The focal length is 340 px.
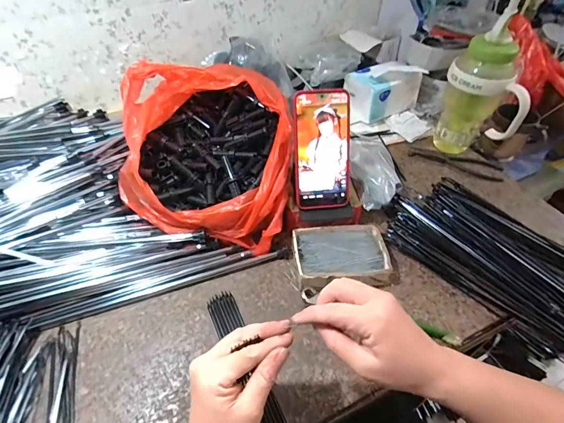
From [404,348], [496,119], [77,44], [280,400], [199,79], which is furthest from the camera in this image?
[496,119]

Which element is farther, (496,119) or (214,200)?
(496,119)

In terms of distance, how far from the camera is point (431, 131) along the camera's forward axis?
0.749 m

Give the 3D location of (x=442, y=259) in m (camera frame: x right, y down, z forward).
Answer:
(0.238, 0.071, 0.509)

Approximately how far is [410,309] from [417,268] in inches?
2.80

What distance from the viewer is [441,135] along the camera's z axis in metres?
0.694

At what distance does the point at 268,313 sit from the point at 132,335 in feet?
0.571

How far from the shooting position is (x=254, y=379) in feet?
0.923

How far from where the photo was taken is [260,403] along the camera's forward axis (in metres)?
0.277

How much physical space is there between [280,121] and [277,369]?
35.5cm

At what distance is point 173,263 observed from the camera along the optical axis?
1.642ft

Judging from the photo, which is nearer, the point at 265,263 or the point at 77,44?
the point at 265,263

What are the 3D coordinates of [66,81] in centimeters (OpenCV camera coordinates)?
(-39.8, -24.0, 63.3)

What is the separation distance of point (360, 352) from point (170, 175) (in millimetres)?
364

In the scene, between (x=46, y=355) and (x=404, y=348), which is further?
(x=46, y=355)

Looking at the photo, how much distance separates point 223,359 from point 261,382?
36 mm

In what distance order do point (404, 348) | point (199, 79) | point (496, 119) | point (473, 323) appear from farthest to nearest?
point (496, 119) → point (199, 79) → point (473, 323) → point (404, 348)

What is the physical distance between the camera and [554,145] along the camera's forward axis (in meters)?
0.887

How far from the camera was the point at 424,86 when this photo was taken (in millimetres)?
800

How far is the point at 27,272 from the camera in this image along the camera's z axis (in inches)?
18.10

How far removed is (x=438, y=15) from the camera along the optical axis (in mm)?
756

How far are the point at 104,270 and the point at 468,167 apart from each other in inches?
26.43

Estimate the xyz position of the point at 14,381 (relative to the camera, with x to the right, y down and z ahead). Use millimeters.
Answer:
(-301, 191, 384)
